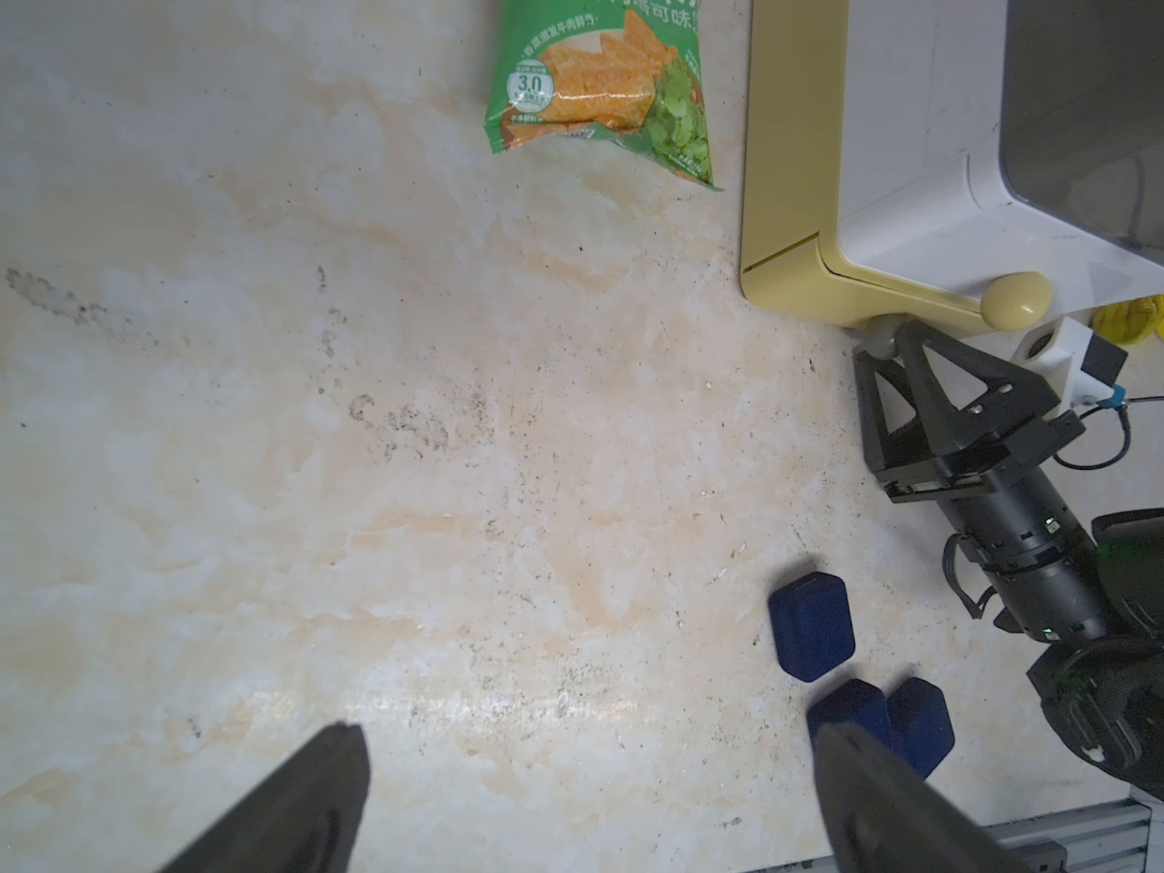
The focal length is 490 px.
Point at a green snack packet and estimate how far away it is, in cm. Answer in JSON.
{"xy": [600, 62], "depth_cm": 21.9}
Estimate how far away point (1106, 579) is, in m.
0.27
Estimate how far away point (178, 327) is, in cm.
20.5
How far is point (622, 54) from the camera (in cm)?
22.1
